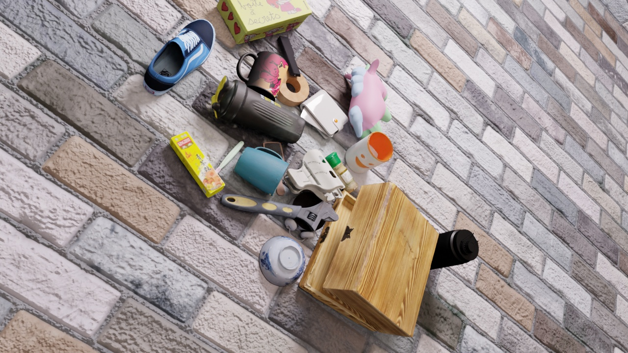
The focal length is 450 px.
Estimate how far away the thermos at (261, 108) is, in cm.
105.7
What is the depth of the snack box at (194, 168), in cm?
96.0
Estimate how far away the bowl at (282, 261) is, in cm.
100.2
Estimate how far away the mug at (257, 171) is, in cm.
102.5
